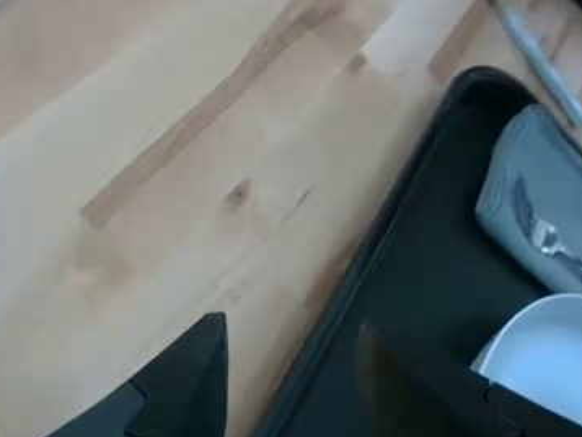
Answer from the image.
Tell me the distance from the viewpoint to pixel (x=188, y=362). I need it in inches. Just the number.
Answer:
3.1
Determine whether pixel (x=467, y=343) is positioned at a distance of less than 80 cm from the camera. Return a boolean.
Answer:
true
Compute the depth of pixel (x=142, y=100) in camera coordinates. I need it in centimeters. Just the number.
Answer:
26.2
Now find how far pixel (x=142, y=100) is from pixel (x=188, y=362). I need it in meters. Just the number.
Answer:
0.209
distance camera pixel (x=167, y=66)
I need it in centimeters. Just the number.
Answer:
27.8
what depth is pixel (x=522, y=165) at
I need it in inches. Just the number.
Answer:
15.5
